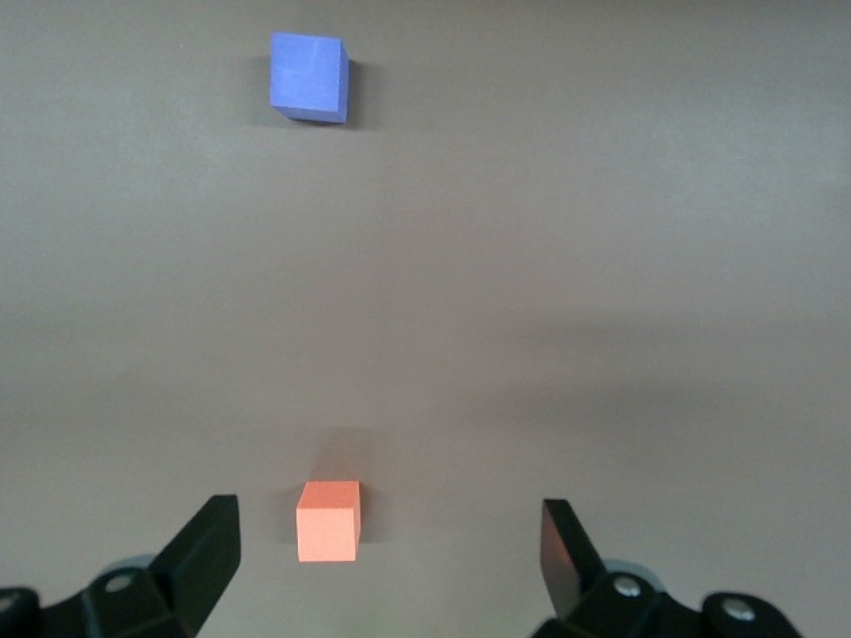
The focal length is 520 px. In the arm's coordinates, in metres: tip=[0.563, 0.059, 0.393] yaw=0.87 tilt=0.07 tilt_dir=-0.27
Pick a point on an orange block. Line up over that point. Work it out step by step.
Orange block: pixel (329, 504)
Spot straight below the gripper: (403, 309)
Error right in the picture ≈ -0.082 m
Error up in the picture ≈ -0.202 m
Picture right, in the arm's axes = (cos(yaw), sin(yaw)) = (cos(0.87), sin(0.87)) = (0.645, 0.764)
Picture up, in the arm's axes = (-sin(yaw), cos(yaw)) = (-0.764, 0.645)
Move = error right × picture right + error up × picture up = -0.082 × (0.645, 0.764) + (-0.202) × (-0.764, 0.645) = (0.101, -0.193) m
Target = tip + move = (0.563, 0.059) + (0.101, -0.193) = (0.664, -0.134) m
Length of the move = √(0.101² + (-0.193)²) = 0.218 m
Lined up before the move (within 0.02 m)? 0.218 ≥ 0.02, so no
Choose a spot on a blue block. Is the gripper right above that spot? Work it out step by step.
Blue block: pixel (309, 89)
Spot straight below the gripper: (403, 309)
Error right in the picture ≈ -0.078 m
Error up in the picture ≈ 0.207 m
Picture right, in the arm's axes = (cos(yaw), sin(yaw)) = (cos(0.87), sin(0.87)) = (0.645, 0.764)
Picture up, in the arm's axes = (-sin(yaw), cos(yaw)) = (-0.764, 0.645)
Move = error right × picture right + error up × picture up = -0.078 × (0.645, 0.764) + 0.207 × (-0.764, 0.645) = (-0.208, 0.074) m
Target = tip + move = (0.563, 0.059) + (-0.208, 0.074) = (0.355, 0.133) m
Length of the move = √((-0.208)² + 0.074²) = 0.221 m
Lined up (within 0.02 m)? 0.221 ≥ 0.02, so no
